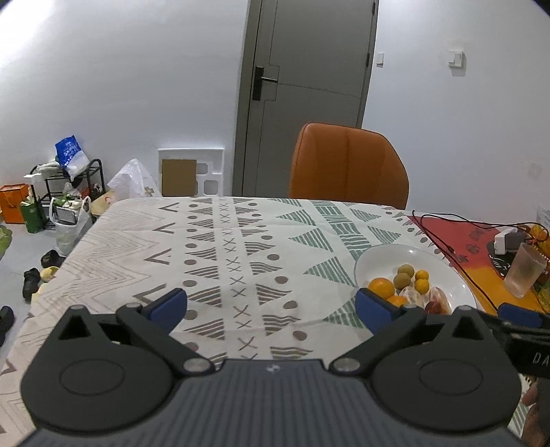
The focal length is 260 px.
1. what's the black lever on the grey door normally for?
opening and closing the door
2. Tell me which of the surface at column 302, row 88 and the surface at column 326, row 255 sits nearer to the lens.
the surface at column 326, row 255
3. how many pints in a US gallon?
8 pints
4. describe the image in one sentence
A black gripper is held over a table with a leaf-patterned cloth, with a bowl of fruit on the right, an orange-brown chair at the far side and a grey door behind it.
5. I'd like the distance from the camera to the surface at column 137, row 160.
145.7cm
6. Camera-to-patterned counter @ column 240, row 240 range?
40.8cm
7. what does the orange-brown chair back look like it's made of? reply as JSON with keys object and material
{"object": "chair back", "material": "leather or faux leather"}
